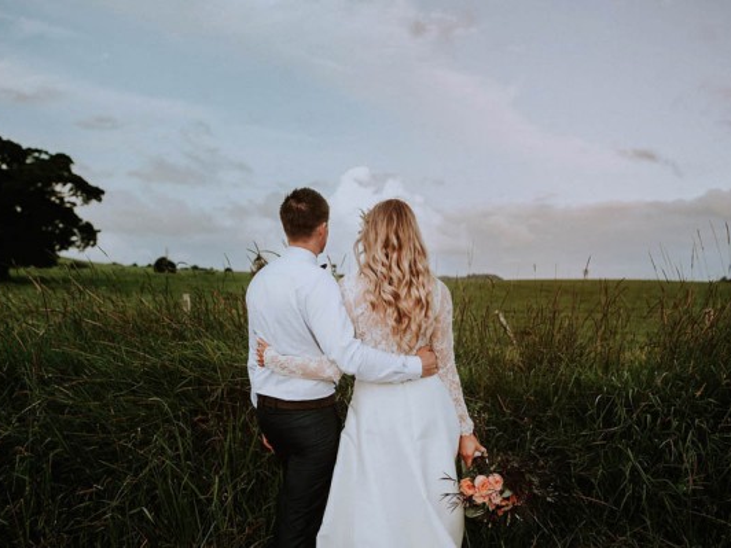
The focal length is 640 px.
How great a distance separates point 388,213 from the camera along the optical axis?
122 inches

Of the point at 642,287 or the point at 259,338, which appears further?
the point at 642,287

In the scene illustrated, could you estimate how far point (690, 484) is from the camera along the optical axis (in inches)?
158

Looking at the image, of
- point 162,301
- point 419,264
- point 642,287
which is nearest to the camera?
point 419,264

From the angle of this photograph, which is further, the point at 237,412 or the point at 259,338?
the point at 237,412

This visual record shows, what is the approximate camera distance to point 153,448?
4.48 m

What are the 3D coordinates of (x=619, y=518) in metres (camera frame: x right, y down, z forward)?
(1.68, 1.62, 4.26)

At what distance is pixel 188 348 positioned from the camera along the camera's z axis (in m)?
5.20

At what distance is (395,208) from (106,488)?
3149mm

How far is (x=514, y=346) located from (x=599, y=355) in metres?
0.70

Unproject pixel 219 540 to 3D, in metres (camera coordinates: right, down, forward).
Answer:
(-0.98, 1.79, 4.27)

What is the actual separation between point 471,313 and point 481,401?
1676 millimetres

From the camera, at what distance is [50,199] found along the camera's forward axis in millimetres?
33424

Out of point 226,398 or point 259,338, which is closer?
point 259,338

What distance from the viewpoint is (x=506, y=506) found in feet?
10.8

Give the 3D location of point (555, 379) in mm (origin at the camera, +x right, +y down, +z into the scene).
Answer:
(1450, 807, 4899)

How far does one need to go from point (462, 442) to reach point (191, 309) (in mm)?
3460

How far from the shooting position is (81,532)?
173 inches

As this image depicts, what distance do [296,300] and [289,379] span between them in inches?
16.6

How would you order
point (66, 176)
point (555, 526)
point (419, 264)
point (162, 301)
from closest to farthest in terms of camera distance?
point (419, 264) → point (555, 526) → point (162, 301) → point (66, 176)

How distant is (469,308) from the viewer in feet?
21.0

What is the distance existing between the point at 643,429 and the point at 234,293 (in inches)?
152

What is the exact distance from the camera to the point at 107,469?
15.3 feet
